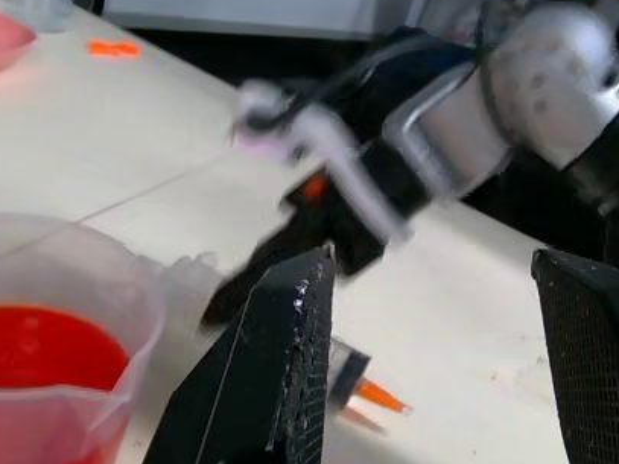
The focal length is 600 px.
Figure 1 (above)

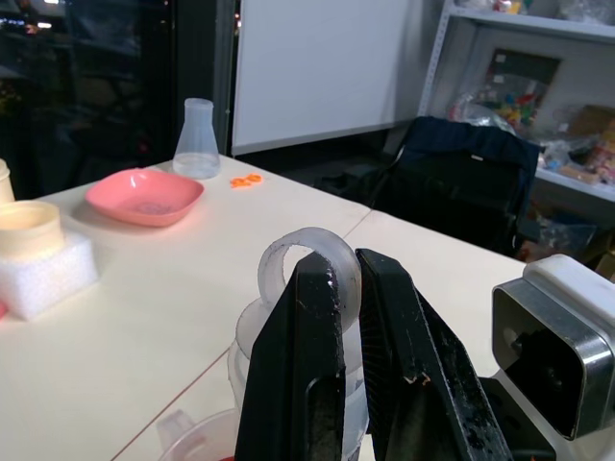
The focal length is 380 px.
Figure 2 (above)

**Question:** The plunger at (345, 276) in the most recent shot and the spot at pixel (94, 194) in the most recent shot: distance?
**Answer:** 541 mm.

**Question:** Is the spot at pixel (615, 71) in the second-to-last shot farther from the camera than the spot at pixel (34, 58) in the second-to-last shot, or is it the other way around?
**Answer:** The spot at pixel (34, 58) in the second-to-last shot.

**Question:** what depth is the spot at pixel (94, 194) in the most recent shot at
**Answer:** 527 mm.

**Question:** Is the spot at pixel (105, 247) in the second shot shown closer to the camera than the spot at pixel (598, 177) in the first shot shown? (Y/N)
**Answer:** N.

